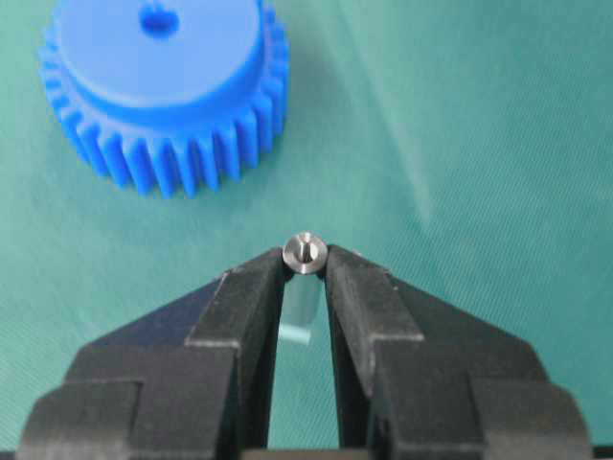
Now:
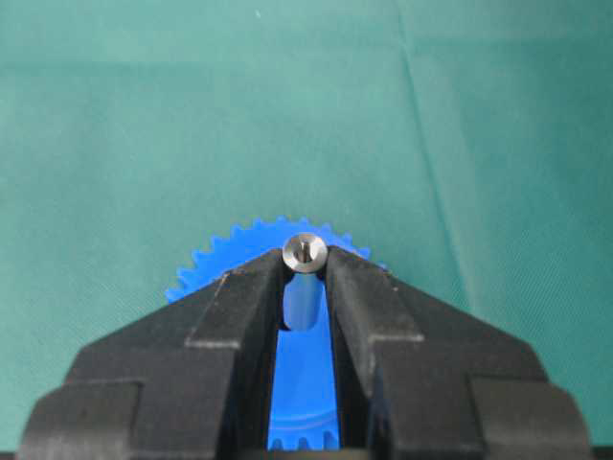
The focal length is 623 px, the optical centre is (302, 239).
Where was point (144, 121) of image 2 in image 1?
out of view
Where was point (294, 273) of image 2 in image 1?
moved
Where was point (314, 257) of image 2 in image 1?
moved
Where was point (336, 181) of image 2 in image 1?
out of view
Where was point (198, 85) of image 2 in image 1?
out of view
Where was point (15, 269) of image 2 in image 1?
out of view
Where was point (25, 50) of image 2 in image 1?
out of view
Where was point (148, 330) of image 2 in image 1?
on the gripper
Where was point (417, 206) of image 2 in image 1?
out of view
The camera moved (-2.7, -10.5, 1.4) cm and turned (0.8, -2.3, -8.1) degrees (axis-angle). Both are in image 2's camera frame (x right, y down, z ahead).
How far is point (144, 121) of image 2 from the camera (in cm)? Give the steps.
Match in image 1: out of view, so can't triangulate
Depth by eye ≈ 25.9 cm
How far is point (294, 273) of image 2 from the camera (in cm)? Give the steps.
Match in image 1: it moved, so can't triangulate
Depth by eye ≈ 15.1 cm
